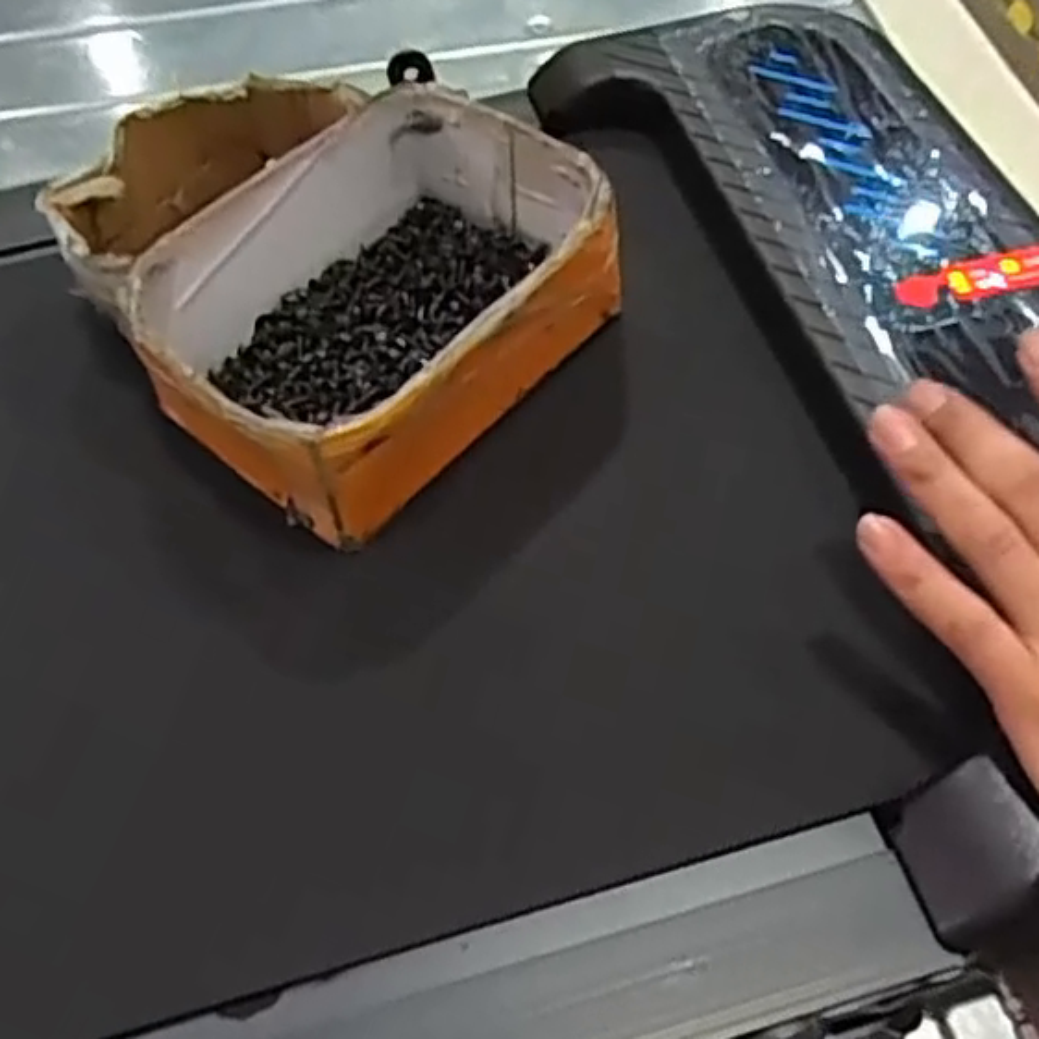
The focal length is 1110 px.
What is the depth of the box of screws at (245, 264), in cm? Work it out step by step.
Opposite edges: (222, 462), (574, 146)
Actual size ≈ 20.8 cm
Apparent size = √((574 − 222)² + (462 − 146)²) = 473 px
Depth = focal length × actual size ÷ apparent size = 1110 × 20.8 ÷ 473 = 48.8 cm
